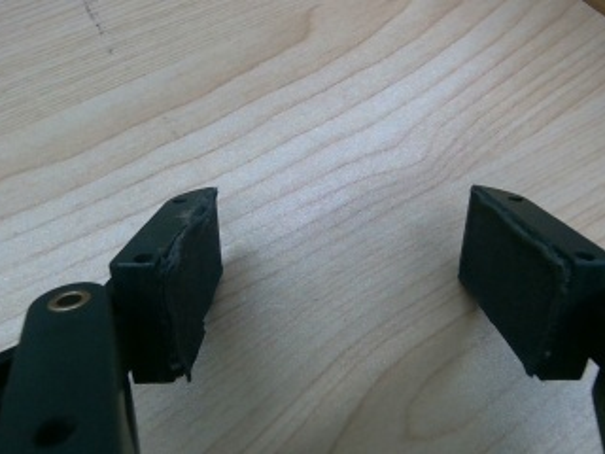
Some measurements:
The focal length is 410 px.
Estimate depth: the spot at (318, 331). Round it. Write numbers in words.
Answer: ten centimetres
Need depth of the spot at (331, 432) from the camera. Round it. Write numbers in words.
Answer: nine centimetres
Which is the more faraway one, the spot at (503, 373) or the spot at (390, 27)?
Answer: the spot at (390, 27)
Quick one: depth of the spot at (12, 244)? Round it. Write numbers in words.
Answer: eleven centimetres
